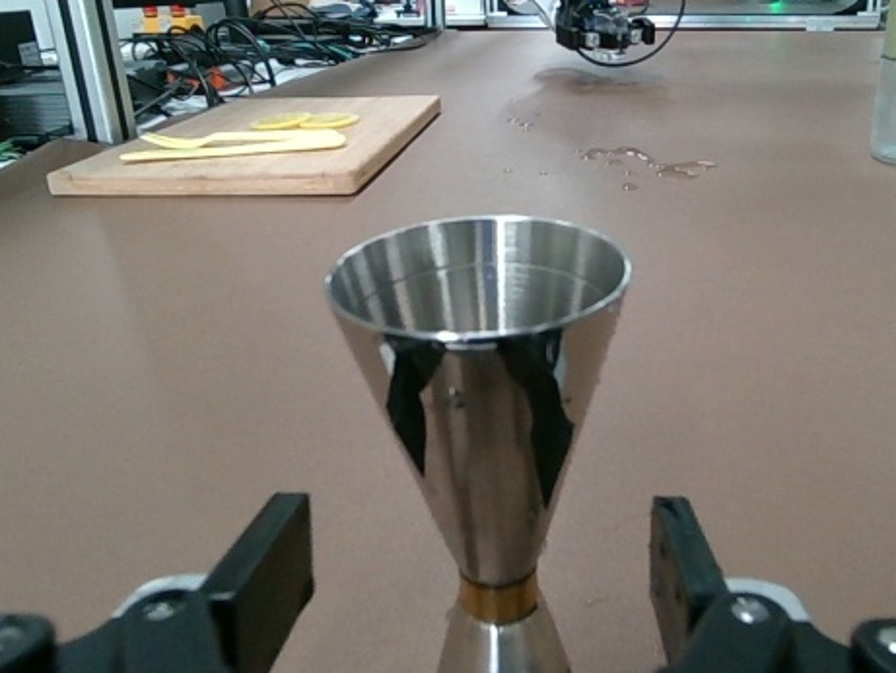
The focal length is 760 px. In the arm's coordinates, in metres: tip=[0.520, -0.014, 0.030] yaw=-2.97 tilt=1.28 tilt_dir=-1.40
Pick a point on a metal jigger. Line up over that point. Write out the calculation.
Metal jigger: pixel (455, 337)
Where the gripper would land: (494, 667)
Offset right in the image ≈ 0.002 m
Offset up in the image ≈ -0.045 m (as if seen from straight overhead; perspective puts the point's pixel above the landing spot)
Image right, in the arm's axes = (cos(yaw), sin(yaw)) = (cos(-2.97), sin(-2.97)) = (-0.985, -0.171)
Image up, in the arm's axes = (-sin(yaw), cos(yaw)) = (0.171, -0.985)
Move = offset right * image right + offset up * image up = 0.002 * (-0.985, -0.171) + (-0.045) * (0.171, -0.985) = (-0.010, 0.044) m
Goal = tip + move = (0.520, -0.014) + (-0.010, 0.044) = (0.510, 0.030) m
Length of the move = sqrt((-0.010)^2 + 0.044^2) = 0.045 m
Already lined up (within 0.02 m)? 0.045 >= 0.02, so no
